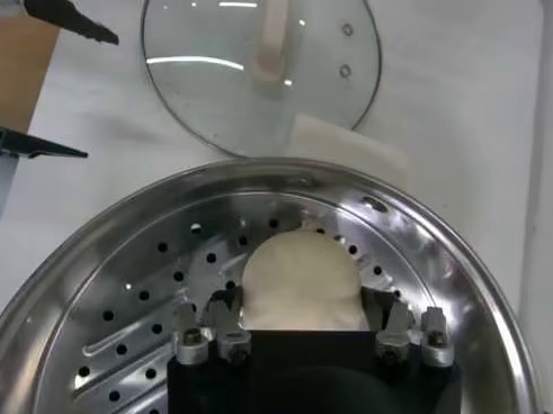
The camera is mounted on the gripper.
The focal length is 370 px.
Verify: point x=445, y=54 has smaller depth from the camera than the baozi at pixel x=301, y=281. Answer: No.
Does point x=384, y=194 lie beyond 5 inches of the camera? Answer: Yes.
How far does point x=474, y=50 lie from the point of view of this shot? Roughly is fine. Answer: Roughly 48 centimeters.
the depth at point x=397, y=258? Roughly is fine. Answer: It's 25 centimeters away.
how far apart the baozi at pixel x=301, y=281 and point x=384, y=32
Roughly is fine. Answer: It comes to 38 centimeters.
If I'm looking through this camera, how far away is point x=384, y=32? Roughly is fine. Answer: It's roughly 46 centimeters from the lens.
